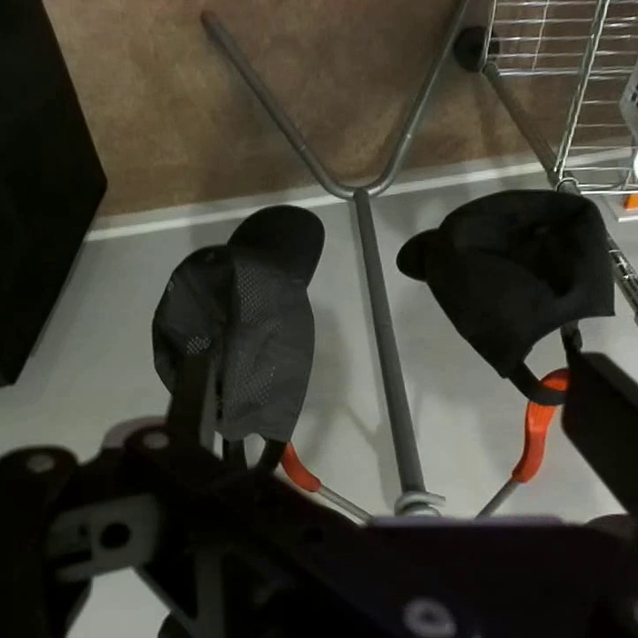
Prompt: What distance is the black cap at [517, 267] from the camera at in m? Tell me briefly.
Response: From the viewpoint of this photo, the black cap at [517, 267] is 0.549 metres away.

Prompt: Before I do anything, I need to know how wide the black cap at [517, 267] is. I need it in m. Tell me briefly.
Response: The black cap at [517, 267] is approximately 0.162 metres in width.

